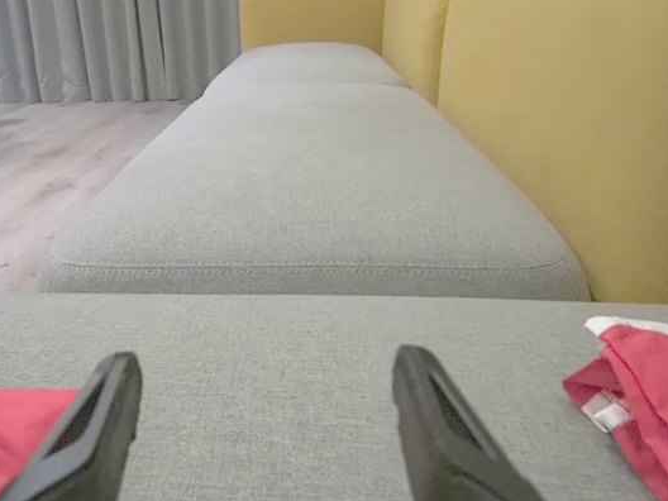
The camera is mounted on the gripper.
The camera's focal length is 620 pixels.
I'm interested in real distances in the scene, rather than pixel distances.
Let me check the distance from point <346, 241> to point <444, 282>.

0.101m

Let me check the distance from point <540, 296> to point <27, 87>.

3.724m

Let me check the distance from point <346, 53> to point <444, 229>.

1.803m

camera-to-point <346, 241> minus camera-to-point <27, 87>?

-2.978m

